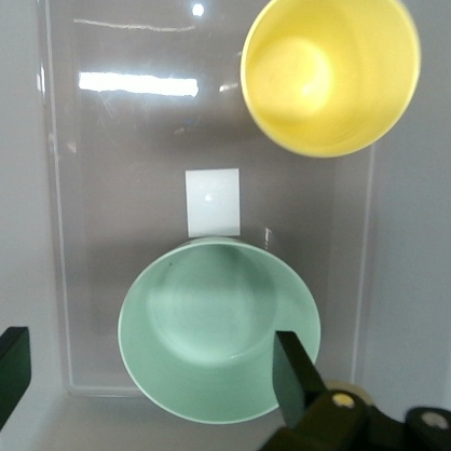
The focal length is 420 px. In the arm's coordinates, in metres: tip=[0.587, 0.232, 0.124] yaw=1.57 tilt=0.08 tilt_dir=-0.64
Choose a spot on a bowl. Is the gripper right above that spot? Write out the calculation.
Bowl: pixel (201, 316)
Where the gripper would land: (173, 258)
Offset right in the picture: about 0.019 m
Offset up in the picture: about -0.044 m
Picture right, in the arm's axes = (cos(yaw), sin(yaw)) = (cos(1.57), sin(1.57)) = (0.001, 1.000)
Picture up, in the arm's axes = (-sin(yaw), cos(yaw)) = (-1.000, 0.001)
Move = offset right * picture right + offset up * picture up = 0.019 * (0.001, 1.000) + (-0.044) * (-1.000, 0.001) = (0.044, 0.019) m
New position = tip + move = (0.587, 0.232) + (0.044, 0.019) = (0.631, 0.251) m
Length of the move = sqrt(0.044^2 + 0.019^2) = 0.048 m
Lined up (within 0.02 m)? 0.048 >= 0.02, so no
